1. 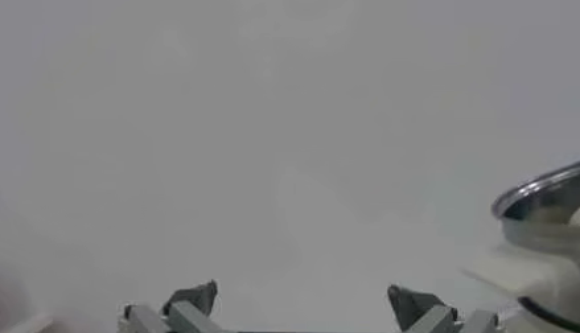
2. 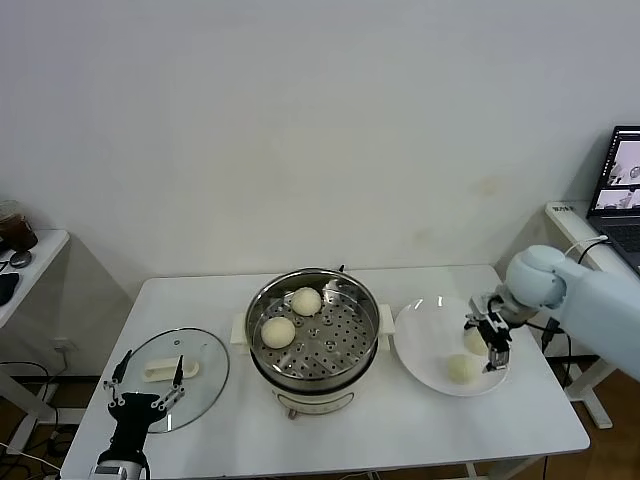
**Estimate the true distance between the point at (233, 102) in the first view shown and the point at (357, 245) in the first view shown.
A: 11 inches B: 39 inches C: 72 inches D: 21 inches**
A

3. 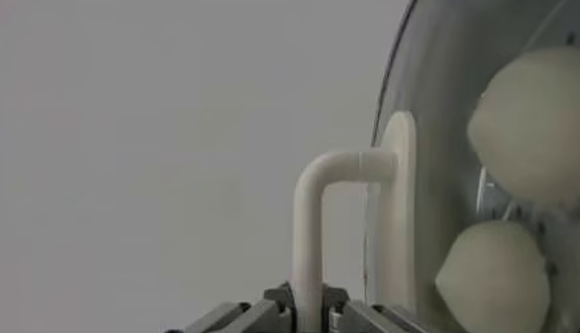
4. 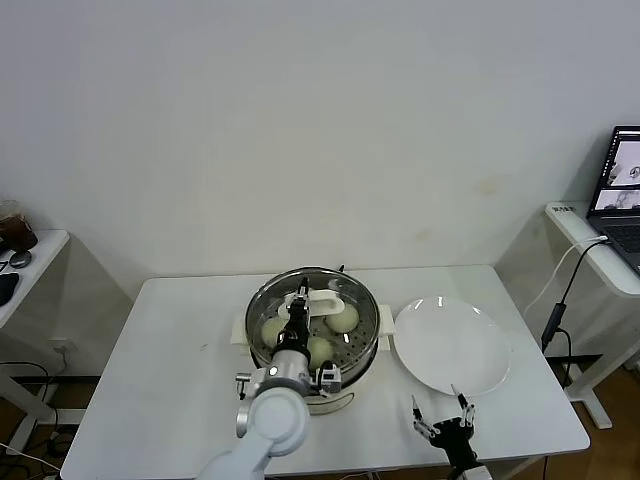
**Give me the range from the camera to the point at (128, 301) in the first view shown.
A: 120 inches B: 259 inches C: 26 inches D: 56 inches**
C

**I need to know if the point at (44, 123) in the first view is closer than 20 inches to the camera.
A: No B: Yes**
A

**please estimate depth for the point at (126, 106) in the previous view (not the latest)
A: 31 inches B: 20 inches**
B

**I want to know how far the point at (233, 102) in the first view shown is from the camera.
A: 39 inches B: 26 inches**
B

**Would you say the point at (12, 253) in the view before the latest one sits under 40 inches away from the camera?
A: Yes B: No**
A

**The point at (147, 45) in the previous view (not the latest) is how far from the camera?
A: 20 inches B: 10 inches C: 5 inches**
A

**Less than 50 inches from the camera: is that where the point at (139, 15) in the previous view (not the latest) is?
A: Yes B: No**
A

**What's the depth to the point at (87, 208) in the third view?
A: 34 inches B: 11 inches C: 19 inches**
C

